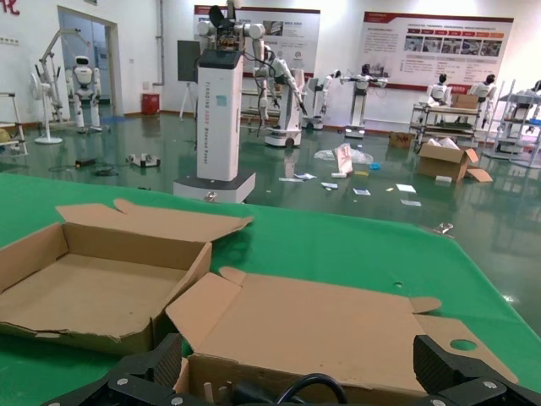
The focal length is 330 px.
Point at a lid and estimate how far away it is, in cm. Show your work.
Position in the image: (338, 321)
Edge pixels: (167, 309), (497, 358)
Size in pixels = √((497 - 167)² + (358 - 309)²) = 334 px
Real size ≈ 36.4 cm
Distance from the camera = focal length × real size / size in pixels = 330 × 36.4 / 334 = 36.0 cm
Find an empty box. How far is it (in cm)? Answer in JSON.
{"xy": [94, 288], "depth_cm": 44.9}
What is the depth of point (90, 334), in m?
0.32
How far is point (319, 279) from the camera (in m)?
0.52
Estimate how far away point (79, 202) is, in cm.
73.5
